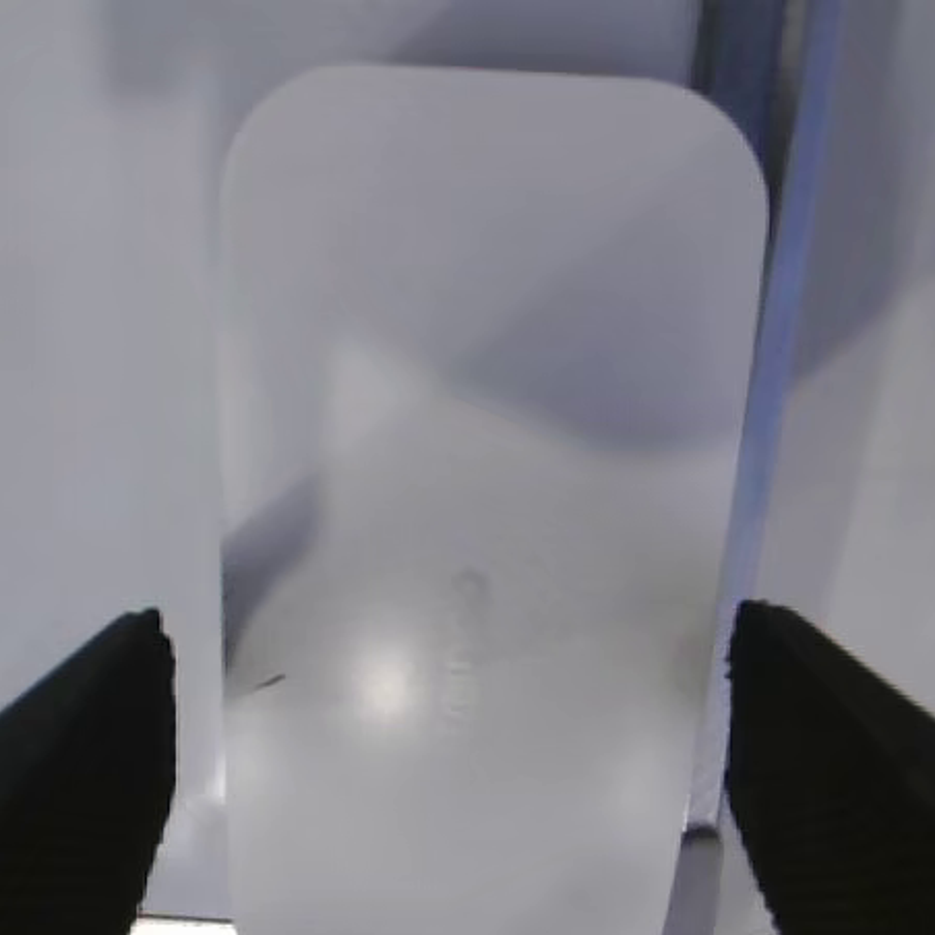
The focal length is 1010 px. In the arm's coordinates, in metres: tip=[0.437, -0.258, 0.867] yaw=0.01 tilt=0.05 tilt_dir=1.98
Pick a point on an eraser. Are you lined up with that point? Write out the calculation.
Eraser: at (483, 518)
Going straight down, the gripper lands at: (445, 636)
Offset right in the picture ≈ 0.005 m
Offset up in the picture ≈ 0.016 m
Picture right, in the arm's axes = (cos(yaw), sin(yaw)) = (cos(0.01), sin(0.01)) = (1.000, 0.010)
Picture up, in the arm's axes = (-sin(yaw), cos(yaw)) = (-0.010, 1.000)
Move = offset right · picture right + offset up · picture up = 0.005 · (1.000, 0.010) + 0.016 · (-0.010, 1.000) = (0.005, 0.016) m
Goal = tip + move = (0.437, -0.258) + (0.005, 0.016) = (0.442, -0.242) m
Length of the move = √(0.005² + 0.016²) = 0.017 m
Lined up (within 0.02 m)? 0.017 < 0.02, so yes
